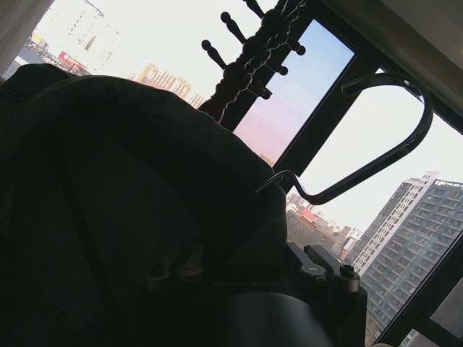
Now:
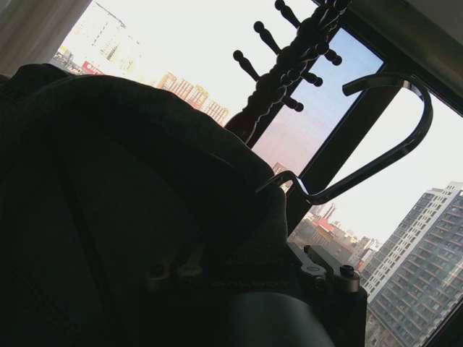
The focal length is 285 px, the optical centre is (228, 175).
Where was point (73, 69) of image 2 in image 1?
[49, 60]
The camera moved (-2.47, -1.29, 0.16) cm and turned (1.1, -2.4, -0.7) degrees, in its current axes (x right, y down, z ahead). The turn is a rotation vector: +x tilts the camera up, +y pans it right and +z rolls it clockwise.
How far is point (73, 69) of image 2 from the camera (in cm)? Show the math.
In image 1: (49, 60)
Lens distortion: small
Without the rotation = (49, 60) rotated by (-1.1, 2.4, 0.7) degrees = (68, 67)
Shift in x = 68 - 73 = -5 px, too small to triangulate
Depth ~ 132.2 cm
